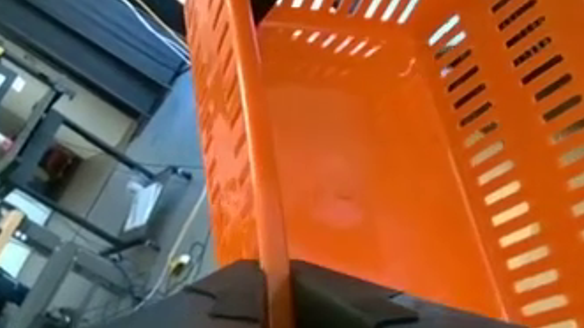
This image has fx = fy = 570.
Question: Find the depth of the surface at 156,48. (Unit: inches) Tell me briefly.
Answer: The surface at 156,48 lies at roughly 169.0in from the camera.

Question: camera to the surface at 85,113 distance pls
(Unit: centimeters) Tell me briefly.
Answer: The depth of the surface at 85,113 is 421.7cm.

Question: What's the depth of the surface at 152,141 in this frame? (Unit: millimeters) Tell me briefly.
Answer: The distance between the lens and the surface at 152,141 is 4049mm.

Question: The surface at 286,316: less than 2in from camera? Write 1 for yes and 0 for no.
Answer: 0

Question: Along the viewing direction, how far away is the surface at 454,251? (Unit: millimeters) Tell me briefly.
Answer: From the viewpoint of this photo, the surface at 454,251 is 220mm away.

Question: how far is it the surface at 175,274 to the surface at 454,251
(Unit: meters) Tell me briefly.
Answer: The distance from the surface at 175,274 to the surface at 454,251 is 2.466m.

